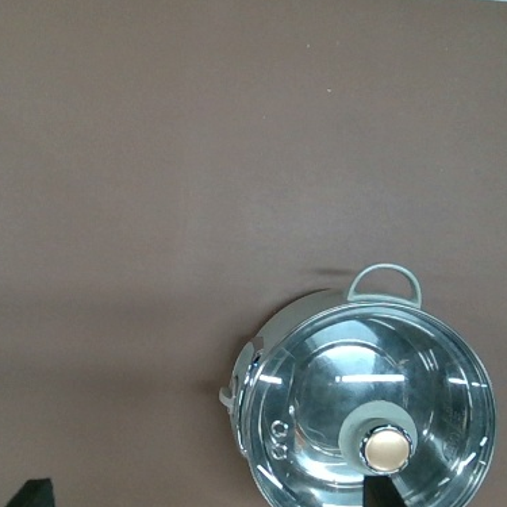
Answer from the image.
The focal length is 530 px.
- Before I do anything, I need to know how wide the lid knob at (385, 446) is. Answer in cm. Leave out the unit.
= 3.9
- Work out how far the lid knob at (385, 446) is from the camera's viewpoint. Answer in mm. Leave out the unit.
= 434
